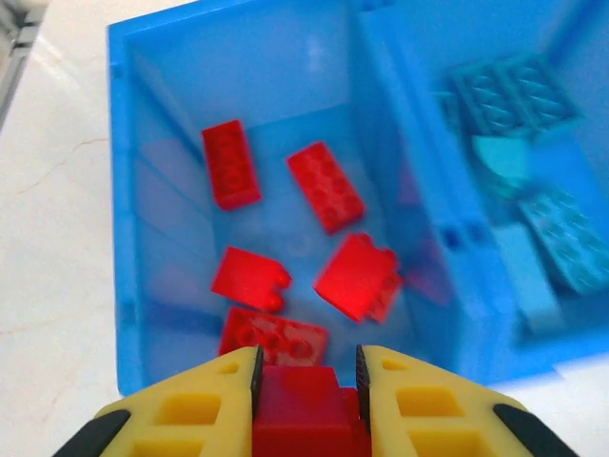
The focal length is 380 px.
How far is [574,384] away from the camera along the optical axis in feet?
0.745

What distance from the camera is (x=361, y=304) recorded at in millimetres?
200

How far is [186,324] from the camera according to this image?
0.201m

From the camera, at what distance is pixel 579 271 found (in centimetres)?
22.6

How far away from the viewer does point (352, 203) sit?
0.258 metres

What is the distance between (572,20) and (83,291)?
39.9 cm

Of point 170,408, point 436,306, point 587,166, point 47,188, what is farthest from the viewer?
point 47,188

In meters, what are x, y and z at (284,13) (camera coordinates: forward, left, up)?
(0.220, 0.012, 0.127)

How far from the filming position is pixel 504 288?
14.4 cm

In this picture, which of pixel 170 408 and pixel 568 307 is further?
pixel 568 307

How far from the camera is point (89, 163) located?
1.065 feet

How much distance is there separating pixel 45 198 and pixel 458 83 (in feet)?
1.158

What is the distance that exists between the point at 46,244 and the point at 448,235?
0.311m

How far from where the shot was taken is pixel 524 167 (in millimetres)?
240

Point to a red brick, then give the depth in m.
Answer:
[304, 410], 0.070 m

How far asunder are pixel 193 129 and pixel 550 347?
0.272 m

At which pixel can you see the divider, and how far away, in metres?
[385,125], 0.199 metres

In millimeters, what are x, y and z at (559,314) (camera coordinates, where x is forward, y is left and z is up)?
(209, -144, -49)

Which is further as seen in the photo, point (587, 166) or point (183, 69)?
point (587, 166)
